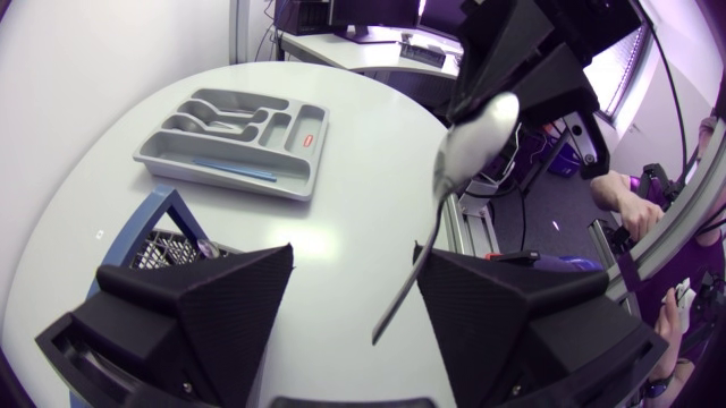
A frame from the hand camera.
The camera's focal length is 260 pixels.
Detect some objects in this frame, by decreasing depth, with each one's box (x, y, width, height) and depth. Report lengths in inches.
- computer monitor: [420, 0, 46, 37]; 52.5 in
- computer monitor: [329, 0, 91, 44]; 42.7 in
- blue utensil: [193, 159, 84, 23]; 17.4 in
- gray cutlery tray: [133, 88, 196, 113]; 17.4 in

